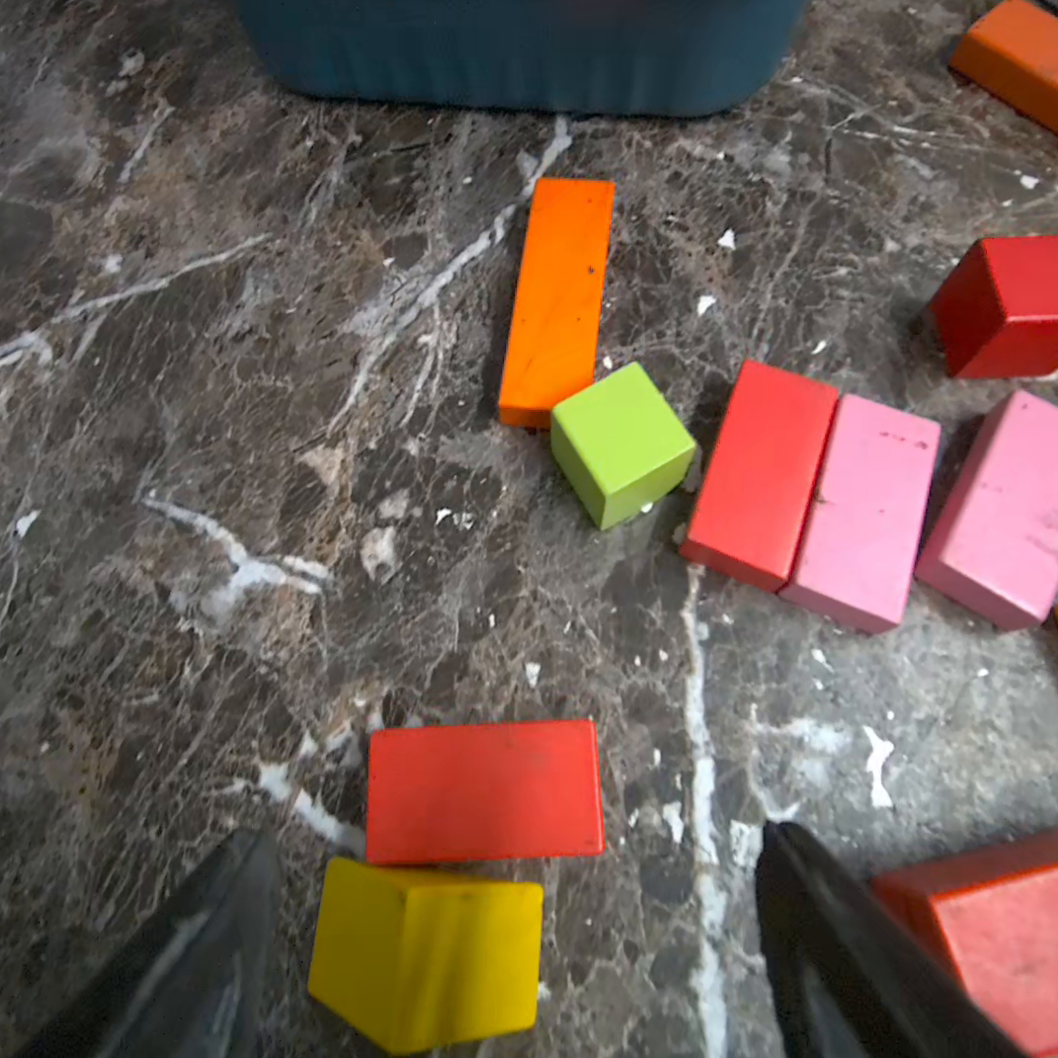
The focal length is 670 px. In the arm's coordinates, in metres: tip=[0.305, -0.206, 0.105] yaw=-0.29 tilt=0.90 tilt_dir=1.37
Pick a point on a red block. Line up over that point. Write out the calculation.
Red block: pixel (482, 794)
Going straight down, the gripper lands at: (537, 829)
Error right in the image ~ -0.014 m
Error up in the image ~ 0.007 m
Image right, in the arm's axes = (cos(yaw), sin(yaw)) = (cos(-0.29), sin(-0.29)) = (0.958, -0.286)
Image up, in the arm's axes = (-sin(yaw), cos(yaw)) = (0.286, 0.958)
Move = error right * image right + error up * image up = -0.014 * (0.958, -0.286) + 0.007 * (0.286, 0.958) = (-0.011, 0.011) m
Target = tip + move = (0.305, -0.206) + (-0.011, 0.011) = (0.294, -0.195) m
Distance to move = sqrt((-0.011)**2 + 0.011**2) = 0.016 m
Already lined up (within 0.02 m)? 0.016 < 0.02, so yes
